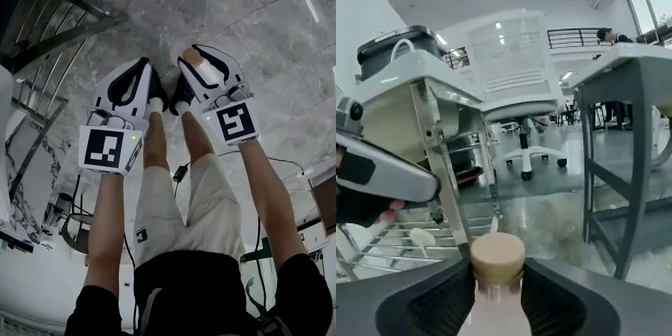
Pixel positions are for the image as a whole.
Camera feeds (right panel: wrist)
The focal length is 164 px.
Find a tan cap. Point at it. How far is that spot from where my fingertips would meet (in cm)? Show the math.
Where the fingertips would meet: at (492, 257), depth ≈ 10.7 cm
Tan cap: at (496, 256), depth ≈ 7.9 cm
Forward = object depth − fingertip depth = 7.9 − 10.7 = -2.8 cm
Right of the fingertips ≈ 0.4 cm
Down from the fingertips ≈ -1.4 cm
Total distance = √(forward² + right² + down²) = √((-2.8)² + 0.4² + (-1.4)²) = 3.2 cm
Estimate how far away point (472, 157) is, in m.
1.059
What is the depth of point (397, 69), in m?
0.219
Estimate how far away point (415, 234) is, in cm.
57.4
